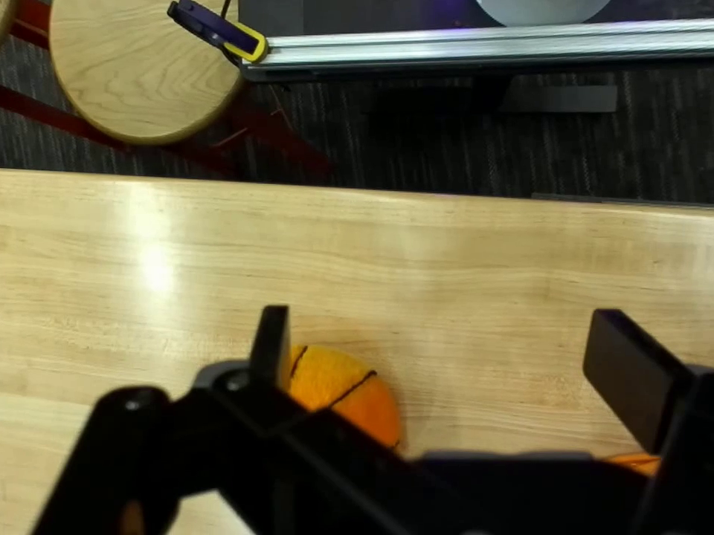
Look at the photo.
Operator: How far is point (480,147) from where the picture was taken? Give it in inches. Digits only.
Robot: 52.5
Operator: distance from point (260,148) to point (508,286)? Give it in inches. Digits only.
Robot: 43.6
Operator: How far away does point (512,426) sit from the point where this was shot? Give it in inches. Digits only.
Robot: 16.8
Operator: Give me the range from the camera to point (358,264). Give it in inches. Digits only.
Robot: 17.4
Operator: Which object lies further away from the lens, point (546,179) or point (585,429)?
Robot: point (546,179)
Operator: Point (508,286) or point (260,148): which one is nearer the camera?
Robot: point (508,286)
